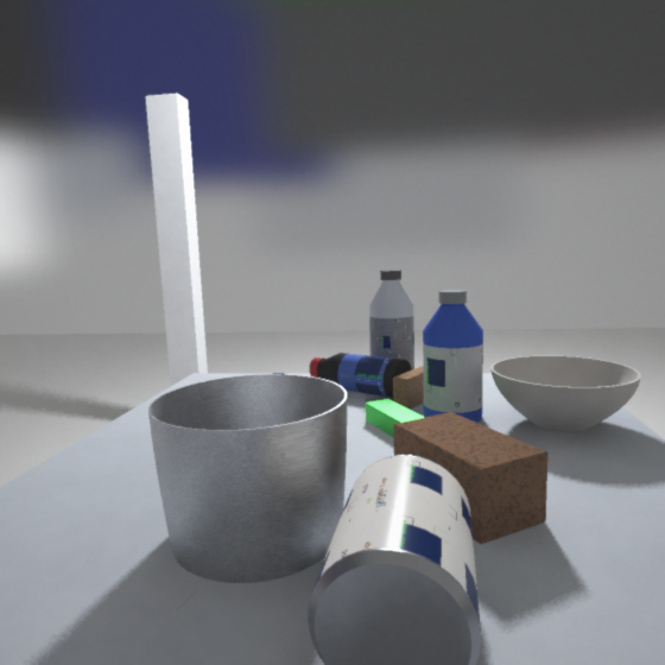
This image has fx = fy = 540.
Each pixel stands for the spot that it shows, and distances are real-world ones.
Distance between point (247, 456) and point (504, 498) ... 7.0 inches
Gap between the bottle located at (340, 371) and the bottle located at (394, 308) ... 0.9 inches
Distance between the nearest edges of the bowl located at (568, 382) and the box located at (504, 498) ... 4.2 inches
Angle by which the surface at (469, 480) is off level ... 90°
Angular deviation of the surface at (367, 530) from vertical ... 71°
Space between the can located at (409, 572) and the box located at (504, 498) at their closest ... 1.2 inches
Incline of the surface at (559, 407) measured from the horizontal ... 57°
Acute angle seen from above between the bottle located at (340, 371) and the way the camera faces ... 54°
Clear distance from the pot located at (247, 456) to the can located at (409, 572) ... 0.5 inches
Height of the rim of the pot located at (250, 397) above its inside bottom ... 3.7 inches
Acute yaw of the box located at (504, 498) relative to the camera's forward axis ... 25°
